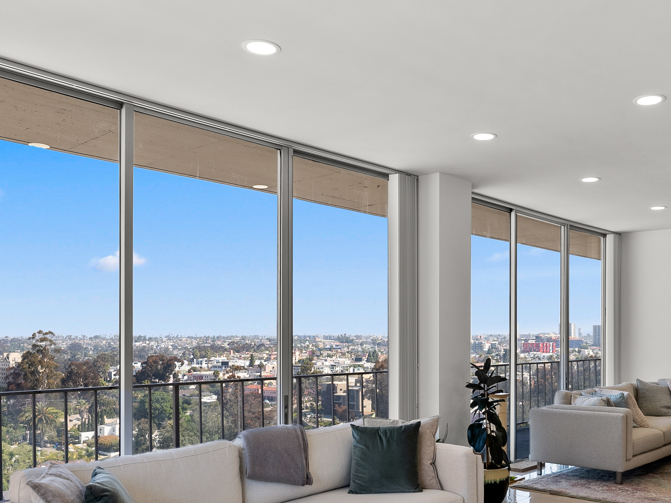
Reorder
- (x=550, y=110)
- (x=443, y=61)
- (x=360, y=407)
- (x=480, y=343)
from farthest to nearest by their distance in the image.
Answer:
(x=480, y=343) → (x=360, y=407) → (x=550, y=110) → (x=443, y=61)

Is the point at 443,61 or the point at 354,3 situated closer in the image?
the point at 354,3

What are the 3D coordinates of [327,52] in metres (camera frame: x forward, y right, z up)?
(3.18, -0.01, 0.87)

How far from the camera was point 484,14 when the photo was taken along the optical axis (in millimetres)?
2716

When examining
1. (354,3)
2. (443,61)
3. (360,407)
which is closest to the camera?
(354,3)

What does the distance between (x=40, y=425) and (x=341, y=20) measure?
2.41m

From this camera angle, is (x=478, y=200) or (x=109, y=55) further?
(x=478, y=200)

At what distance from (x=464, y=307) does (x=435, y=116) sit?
1933 millimetres

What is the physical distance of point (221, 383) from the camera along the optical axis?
4.24 meters

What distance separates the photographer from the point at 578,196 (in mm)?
6013

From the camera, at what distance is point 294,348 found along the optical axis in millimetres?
4577

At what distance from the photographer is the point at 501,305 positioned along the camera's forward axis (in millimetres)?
6378

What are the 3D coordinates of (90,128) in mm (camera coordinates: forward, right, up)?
(3889, -1230, 612)

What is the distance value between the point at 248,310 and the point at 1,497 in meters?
1.62

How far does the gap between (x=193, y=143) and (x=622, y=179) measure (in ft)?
10.7

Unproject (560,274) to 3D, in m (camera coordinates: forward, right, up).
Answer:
(7.09, 2.42, -0.25)

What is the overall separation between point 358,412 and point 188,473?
196cm

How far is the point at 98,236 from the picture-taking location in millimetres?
3830

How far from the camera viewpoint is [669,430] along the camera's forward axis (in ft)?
19.9

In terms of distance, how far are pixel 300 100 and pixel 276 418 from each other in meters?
1.96

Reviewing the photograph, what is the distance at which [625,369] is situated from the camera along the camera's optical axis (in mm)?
7793

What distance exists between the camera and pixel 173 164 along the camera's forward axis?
4203 millimetres

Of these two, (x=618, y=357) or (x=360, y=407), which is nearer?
(x=360, y=407)
